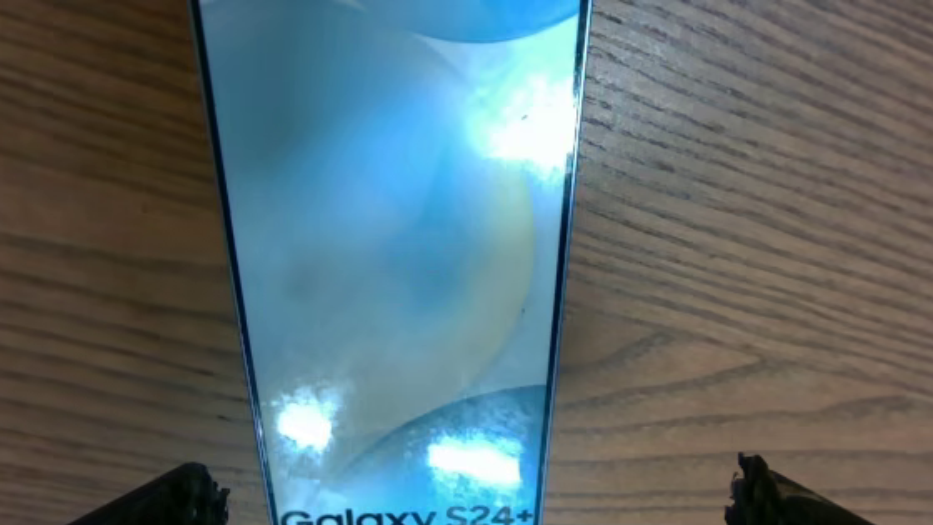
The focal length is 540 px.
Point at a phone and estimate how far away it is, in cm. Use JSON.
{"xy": [392, 105], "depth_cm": 10.5}
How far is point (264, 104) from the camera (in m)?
0.103
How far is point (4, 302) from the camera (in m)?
0.126
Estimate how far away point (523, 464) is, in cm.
14.4
